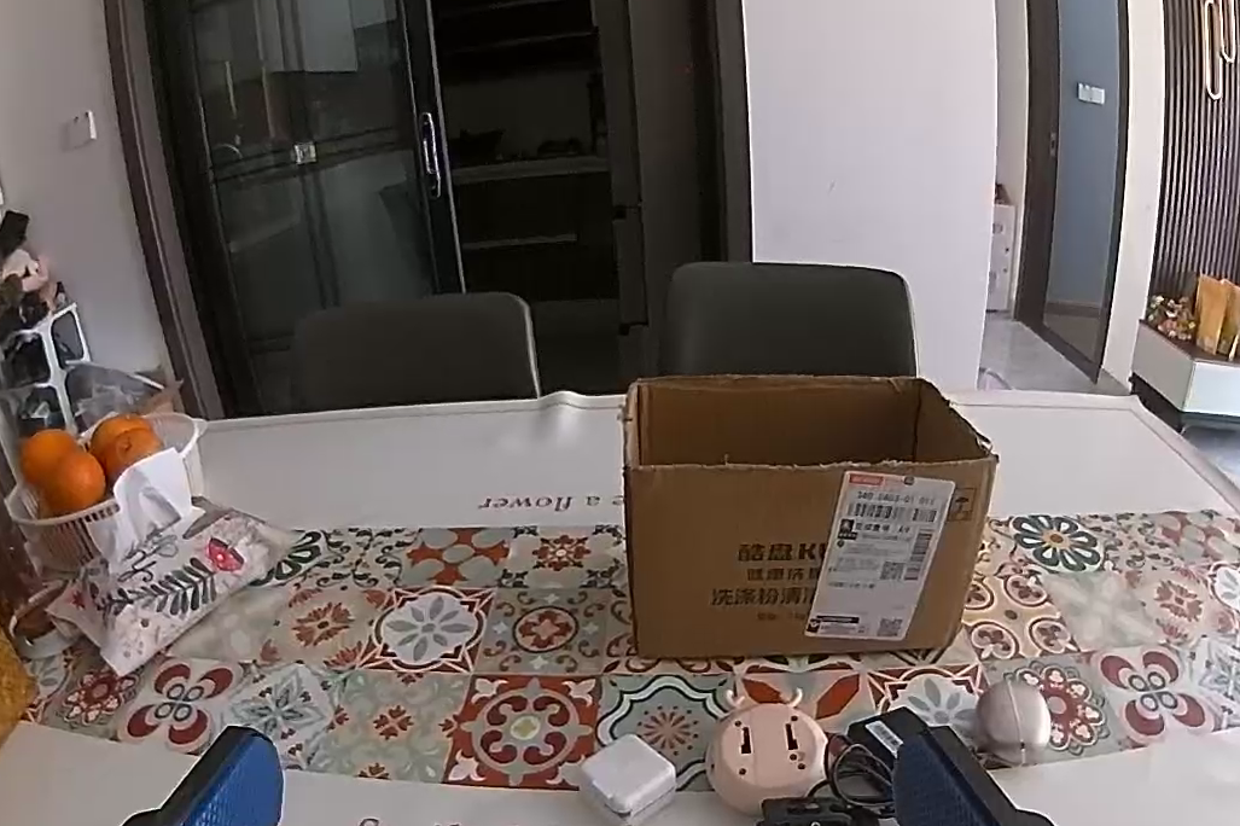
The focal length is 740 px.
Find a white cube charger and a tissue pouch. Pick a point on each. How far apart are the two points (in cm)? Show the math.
White cube charger: at (627, 778), depth ≈ 40.0 cm
Tissue pouch: at (162, 579), depth ≈ 55.7 cm
Gap in the image plane ≈ 39.5 cm
Depth gap = 55.7 − 40.0 = 15.7 cm
Straight-line distance = √(gap in the image plane² + depth gap²) = √(39.5² + 15.7²) = 42.5 cm
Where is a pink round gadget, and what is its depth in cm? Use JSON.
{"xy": [766, 760], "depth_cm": 39.4}
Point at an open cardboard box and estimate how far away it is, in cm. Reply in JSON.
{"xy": [808, 518], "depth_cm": 44.1}
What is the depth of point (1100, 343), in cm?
261.4
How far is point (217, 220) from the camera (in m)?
1.728
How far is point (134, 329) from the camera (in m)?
1.798
